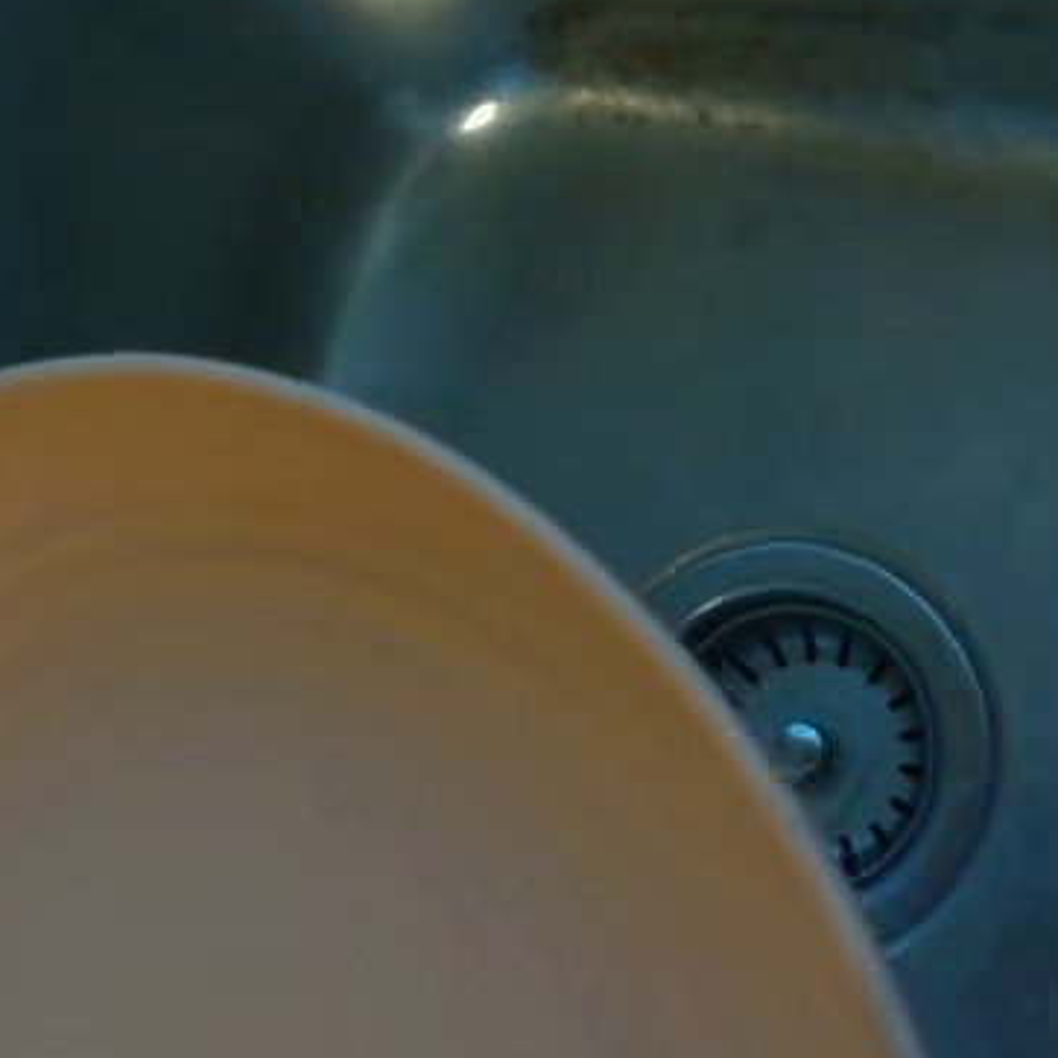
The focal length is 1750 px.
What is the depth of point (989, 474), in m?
0.473
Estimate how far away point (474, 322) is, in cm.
55.6
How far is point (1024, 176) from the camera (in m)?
0.481
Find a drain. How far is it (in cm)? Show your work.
Position in the image: (828, 653)
Edge pixels: (751, 542), (966, 856)
Apparent size = √((966 - 751)² + (856 - 542)²) = 381 px
Real size ≈ 10.4 cm
Distance from the camera = focal length · real size / apparent size = 1750 · 10.4 / 381 = 47.8 cm
